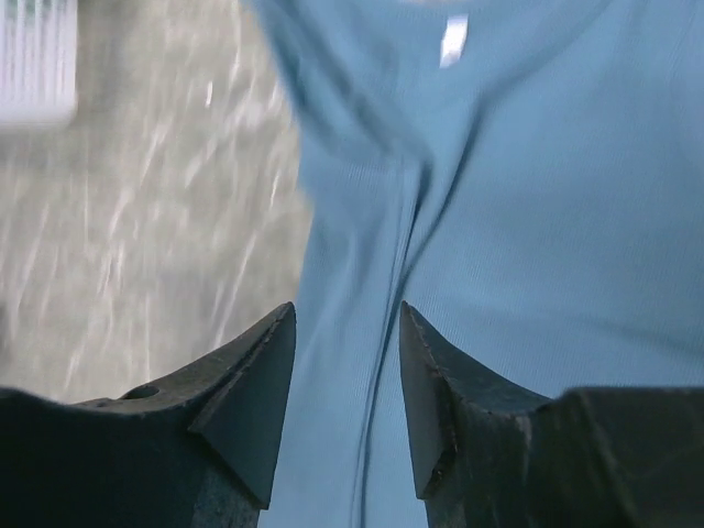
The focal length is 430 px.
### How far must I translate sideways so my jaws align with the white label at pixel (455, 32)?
2.2 inches to the right or so.

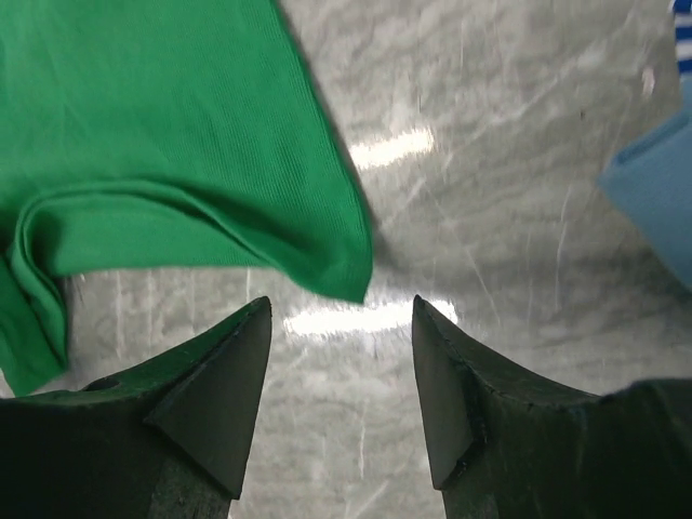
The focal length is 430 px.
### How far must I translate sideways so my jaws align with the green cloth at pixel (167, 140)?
3.8 inches to the left or so.

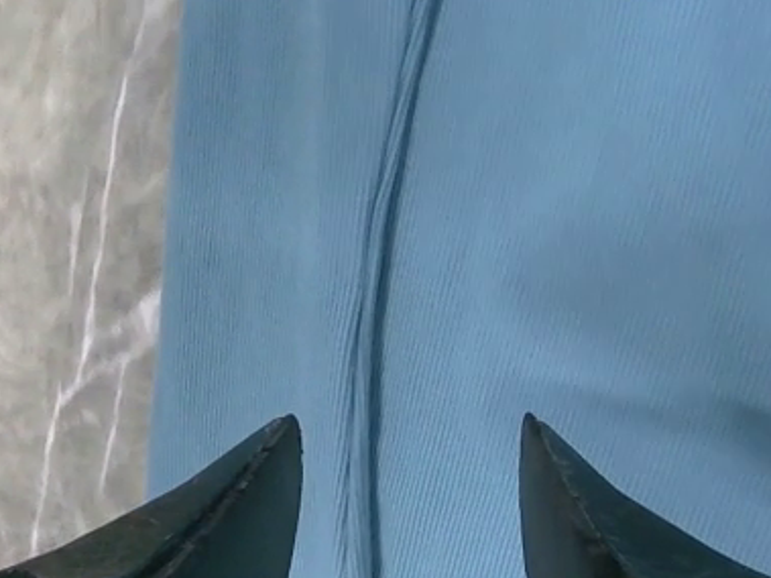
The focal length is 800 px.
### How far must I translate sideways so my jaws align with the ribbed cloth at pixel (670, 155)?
2.2 inches to the right or so.

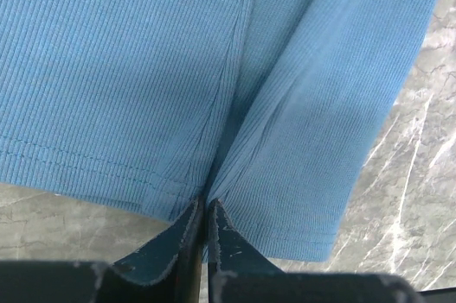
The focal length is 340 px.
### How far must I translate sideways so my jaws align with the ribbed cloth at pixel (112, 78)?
1.4 inches to the left or so.

